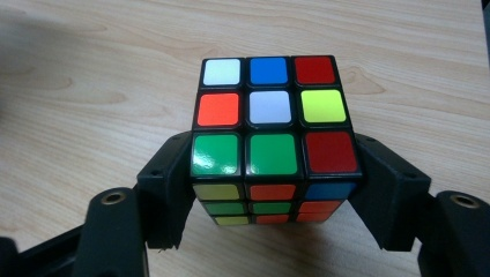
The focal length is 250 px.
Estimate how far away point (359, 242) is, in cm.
11.6
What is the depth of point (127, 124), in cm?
16.3
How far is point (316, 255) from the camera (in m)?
0.115
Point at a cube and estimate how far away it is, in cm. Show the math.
Pixel: (276, 170)
Opposite edges: (193, 142), (353, 137)
Size in pixels = √((353 − 193)² + (142 − 137)²) = 160 px
Real size ≈ 5.1 cm
Distance = focal length × real size ÷ size in pixels = 250 × 5.1 ÷ 160 = 8.0 cm
